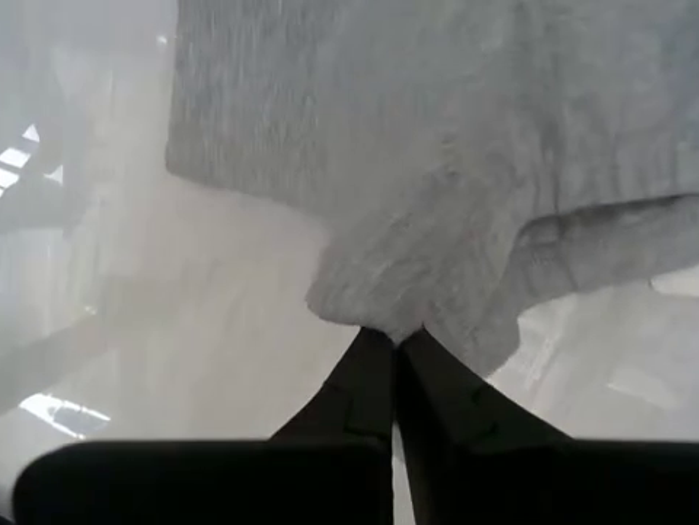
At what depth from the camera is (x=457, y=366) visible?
0.080 metres

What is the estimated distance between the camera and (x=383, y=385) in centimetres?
7.2

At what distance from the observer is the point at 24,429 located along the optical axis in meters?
0.272

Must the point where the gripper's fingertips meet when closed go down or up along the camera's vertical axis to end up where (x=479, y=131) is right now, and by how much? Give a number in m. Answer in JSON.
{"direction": "up", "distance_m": 0.064}

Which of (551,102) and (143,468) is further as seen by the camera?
(551,102)

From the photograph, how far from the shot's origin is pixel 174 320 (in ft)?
0.730

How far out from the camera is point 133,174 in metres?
0.206

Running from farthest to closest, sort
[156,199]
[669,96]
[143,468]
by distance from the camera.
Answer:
[156,199]
[669,96]
[143,468]

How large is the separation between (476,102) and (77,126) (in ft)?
0.557

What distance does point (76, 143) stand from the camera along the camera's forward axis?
209 millimetres

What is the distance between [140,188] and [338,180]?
90mm

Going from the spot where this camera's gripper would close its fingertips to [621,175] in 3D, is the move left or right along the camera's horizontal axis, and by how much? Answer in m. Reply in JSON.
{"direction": "right", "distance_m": 0.080}

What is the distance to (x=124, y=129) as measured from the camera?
20.1cm

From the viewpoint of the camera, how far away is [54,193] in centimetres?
21.9

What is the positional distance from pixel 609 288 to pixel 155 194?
18.9 cm

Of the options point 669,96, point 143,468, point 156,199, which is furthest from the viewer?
point 156,199

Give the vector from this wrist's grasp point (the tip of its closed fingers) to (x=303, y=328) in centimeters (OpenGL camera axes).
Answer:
(-2.9, -1.0, -9.7)

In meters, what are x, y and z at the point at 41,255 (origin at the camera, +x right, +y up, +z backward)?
(-0.153, 0.003, -0.232)

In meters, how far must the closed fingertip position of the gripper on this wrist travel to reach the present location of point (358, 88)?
0.107

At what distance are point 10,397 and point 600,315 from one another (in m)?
0.309

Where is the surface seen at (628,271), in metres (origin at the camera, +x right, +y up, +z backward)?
(0.101, -0.003, -0.171)

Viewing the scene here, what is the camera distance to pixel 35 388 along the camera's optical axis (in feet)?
0.853

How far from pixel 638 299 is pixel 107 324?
0.237 m

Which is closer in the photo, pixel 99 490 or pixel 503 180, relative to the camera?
pixel 99 490

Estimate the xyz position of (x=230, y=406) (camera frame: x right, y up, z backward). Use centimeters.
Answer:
(-5.8, -7.0, -22.8)

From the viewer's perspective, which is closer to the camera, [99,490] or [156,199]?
[99,490]

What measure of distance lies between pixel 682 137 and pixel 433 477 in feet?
0.468
